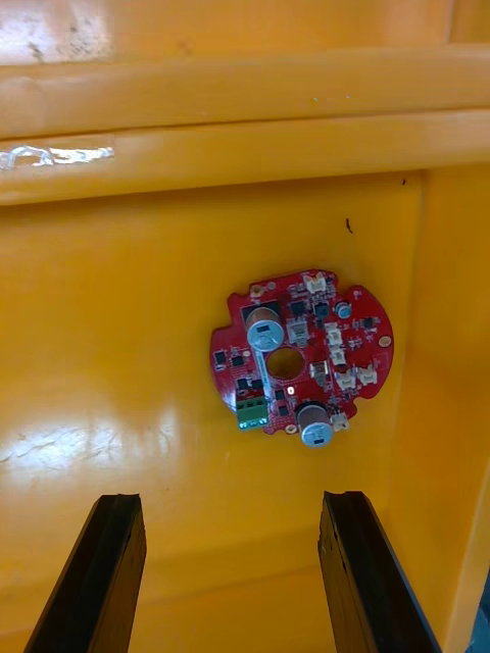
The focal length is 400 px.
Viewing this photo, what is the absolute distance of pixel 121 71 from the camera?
93 mm

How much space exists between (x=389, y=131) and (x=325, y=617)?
0.939 ft

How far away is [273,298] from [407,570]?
211 mm

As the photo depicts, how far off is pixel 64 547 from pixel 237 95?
25.7 centimetres

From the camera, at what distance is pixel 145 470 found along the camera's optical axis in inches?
8.77

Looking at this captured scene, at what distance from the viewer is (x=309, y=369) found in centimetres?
20.1

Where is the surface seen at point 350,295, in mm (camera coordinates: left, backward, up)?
(-54, -188, 10)

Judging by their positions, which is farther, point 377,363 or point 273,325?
point 377,363

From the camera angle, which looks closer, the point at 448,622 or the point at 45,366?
the point at 45,366

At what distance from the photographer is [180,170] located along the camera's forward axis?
0.341 ft

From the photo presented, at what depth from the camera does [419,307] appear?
0.672 feet

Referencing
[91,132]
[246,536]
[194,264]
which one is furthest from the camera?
[246,536]

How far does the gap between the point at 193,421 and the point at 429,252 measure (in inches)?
5.77

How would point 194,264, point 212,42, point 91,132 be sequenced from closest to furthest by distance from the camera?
point 91,132 → point 212,42 → point 194,264

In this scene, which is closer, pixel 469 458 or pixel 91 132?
pixel 91 132

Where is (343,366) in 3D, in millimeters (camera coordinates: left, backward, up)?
(-54, -200, -25)

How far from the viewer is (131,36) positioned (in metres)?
0.143

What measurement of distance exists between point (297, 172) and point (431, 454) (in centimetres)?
17.6

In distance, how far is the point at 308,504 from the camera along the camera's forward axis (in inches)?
10.08

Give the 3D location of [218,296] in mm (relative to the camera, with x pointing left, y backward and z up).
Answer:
(8, -189, 9)

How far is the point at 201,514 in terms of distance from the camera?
0.244m

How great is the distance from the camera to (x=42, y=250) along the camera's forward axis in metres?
0.167

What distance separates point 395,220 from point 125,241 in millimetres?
125
